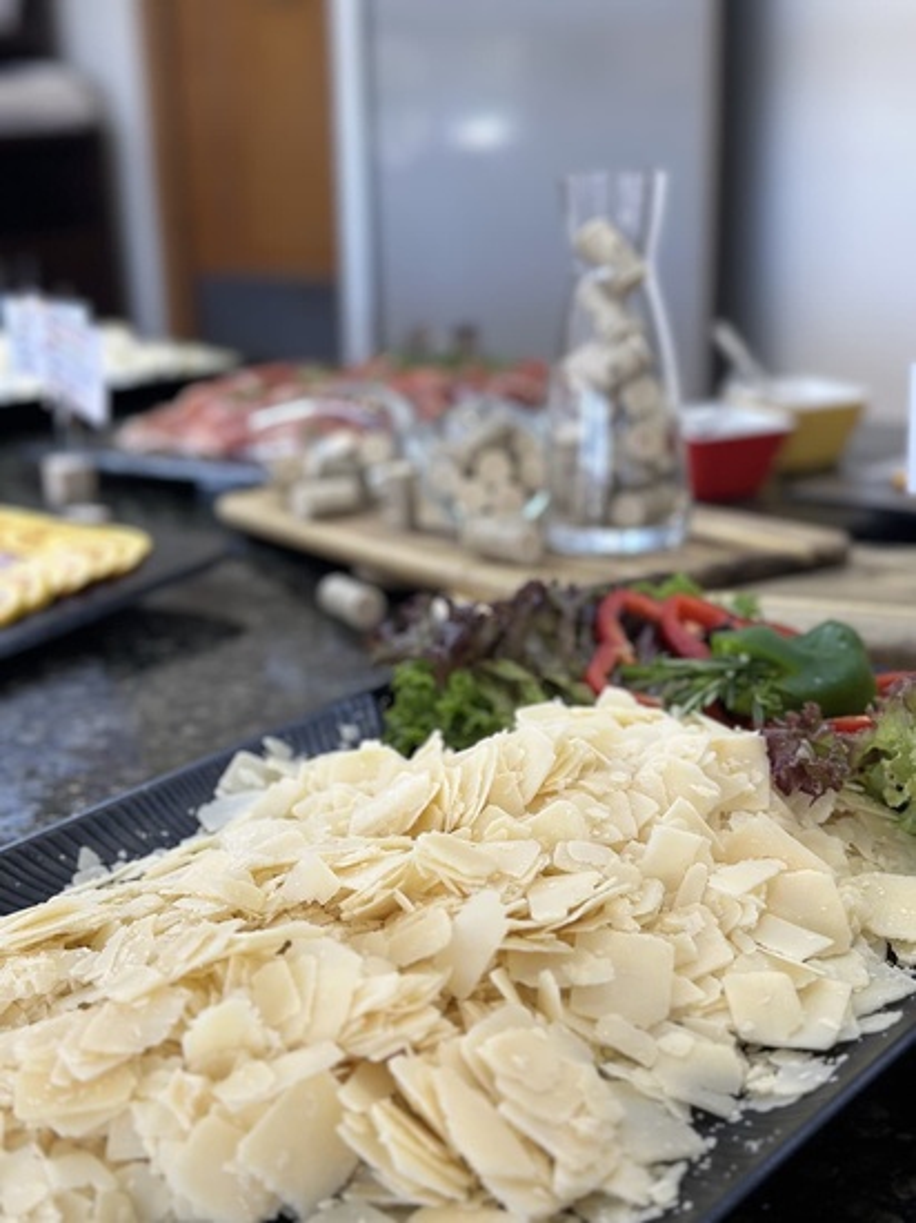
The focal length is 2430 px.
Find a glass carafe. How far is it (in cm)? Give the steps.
Position in the image: (614, 379)
Endpoints: (614, 174), (614, 552)
Size in pixels = 552 - 174 = 378 px
Physical size ~ 22.7 cm
Distance = focal length * physical size / size in pixels = 2430 * 22.7 / 378 = 145.9 cm
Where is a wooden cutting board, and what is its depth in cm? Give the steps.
Position in the image: (492, 579)
Endpoints: (216, 512), (843, 561)
Size in pixels = sqrt((843 - 216)**2 + (561 - 512)**2) = 629 px
Physical size ~ 39.4 cm
Distance = focal length * physical size / size in pixels = 2430 * 39.4 / 629 = 152.2 cm
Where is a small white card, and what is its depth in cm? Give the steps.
Position in the image: (76, 363)
Endpoints: (61, 301), (96, 428)
Size in pixels = sqrt((96 - 61)**2 + (428 - 301)**2) = 132 px
Physical size ~ 9.5 cm
Distance = focal length * physical size / size in pixels = 2430 * 9.5 / 132 = 174.9 cm
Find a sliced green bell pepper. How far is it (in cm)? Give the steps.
Position in the image: (805, 665)
Endpoints: (712, 641), (874, 683)
Size in pixels = sqrt((874 - 712)**2 + (683 - 641)**2) = 167 px
Physical size ~ 8.0 cm
Distance = focal length * physical size / size in pixels = 2430 * 8.0 / 167 = 116.4 cm
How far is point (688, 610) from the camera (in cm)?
126.3
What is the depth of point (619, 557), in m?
1.48
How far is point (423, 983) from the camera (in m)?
0.95
